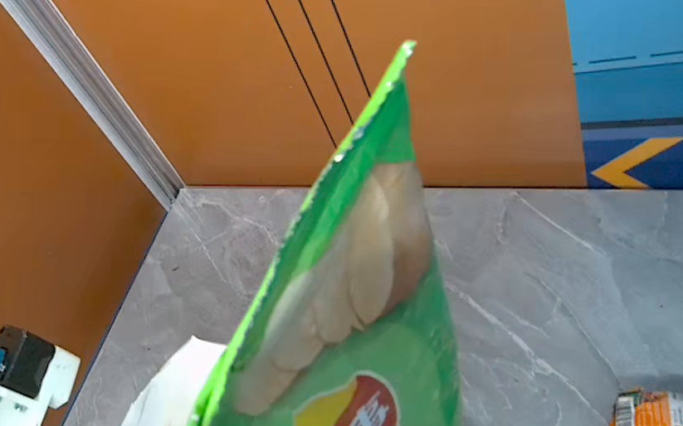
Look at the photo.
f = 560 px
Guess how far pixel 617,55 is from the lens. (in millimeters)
609 mm
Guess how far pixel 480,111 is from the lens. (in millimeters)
698 mm
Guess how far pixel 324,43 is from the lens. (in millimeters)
667 mm
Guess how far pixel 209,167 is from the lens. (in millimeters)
925 mm
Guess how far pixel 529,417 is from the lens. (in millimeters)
602 mm
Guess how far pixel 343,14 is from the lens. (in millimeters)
630 mm
